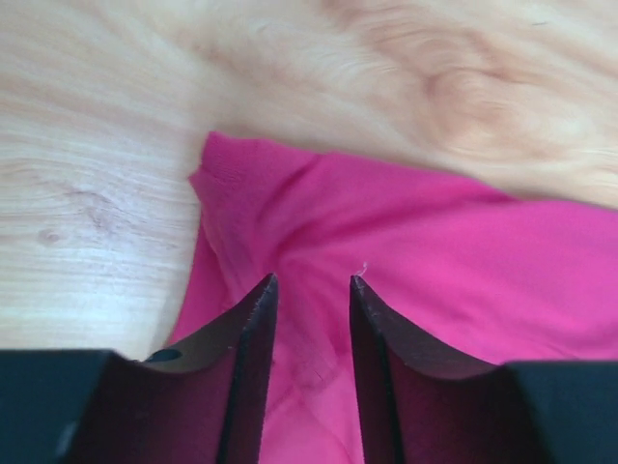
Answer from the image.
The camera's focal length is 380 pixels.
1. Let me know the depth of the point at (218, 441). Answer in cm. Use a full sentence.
From the viewpoint of this photo, the point at (218, 441) is 6.5 centimetres away.
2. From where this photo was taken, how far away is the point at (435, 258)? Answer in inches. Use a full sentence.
Along the camera's viewing axis, the point at (435, 258) is 7.7 inches out.
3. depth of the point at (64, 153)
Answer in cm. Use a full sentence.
Relative to the camera, the point at (64, 153) sits at a depth of 14.3 centimetres.
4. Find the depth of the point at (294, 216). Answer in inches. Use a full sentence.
From where the picture was taken, the point at (294, 216) is about 6.6 inches away.
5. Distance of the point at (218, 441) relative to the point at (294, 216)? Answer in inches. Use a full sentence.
distance from the point at (294, 216) to the point at (218, 441) is roughly 4.4 inches
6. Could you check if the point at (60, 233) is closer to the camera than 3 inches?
No.
